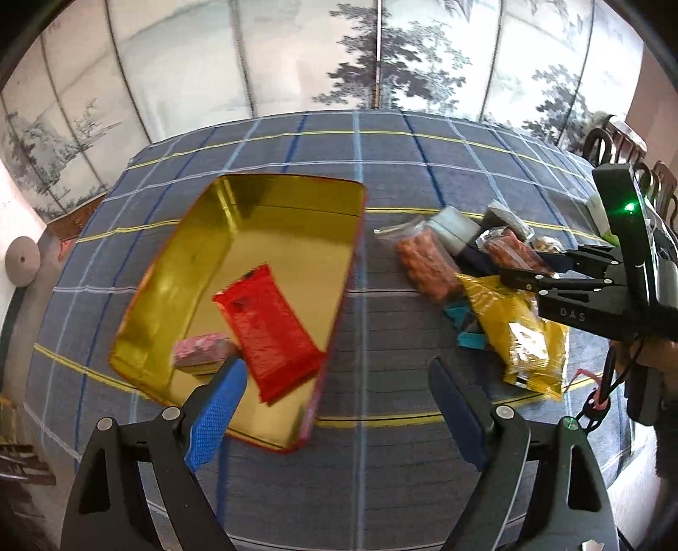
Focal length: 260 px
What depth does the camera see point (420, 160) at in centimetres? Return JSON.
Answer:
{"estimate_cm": 34.8}
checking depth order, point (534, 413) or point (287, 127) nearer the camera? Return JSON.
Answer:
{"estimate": "point (534, 413)"}
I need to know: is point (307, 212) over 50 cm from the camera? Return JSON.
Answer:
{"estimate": false}
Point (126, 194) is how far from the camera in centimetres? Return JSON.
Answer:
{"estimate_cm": 35.9}
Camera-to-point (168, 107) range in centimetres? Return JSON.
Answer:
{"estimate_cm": 70.3}
